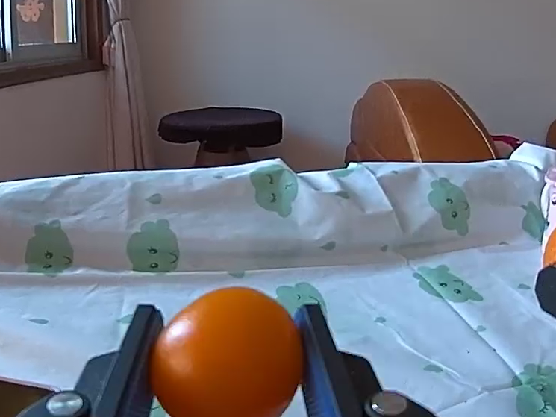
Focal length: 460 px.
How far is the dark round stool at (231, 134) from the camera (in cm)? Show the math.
Actual span ≈ 54.1 cm
Edge pixels: (163, 139), (281, 132)
Span in pixels = √((281 - 163)² + (139 - 132)²) = 118 px
Depth = focal length × actual span / span in pixels = 460 × 54.1 / 118 = 210.9 cm
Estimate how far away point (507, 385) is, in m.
0.22
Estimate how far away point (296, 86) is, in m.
2.41
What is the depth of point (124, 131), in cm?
230.0
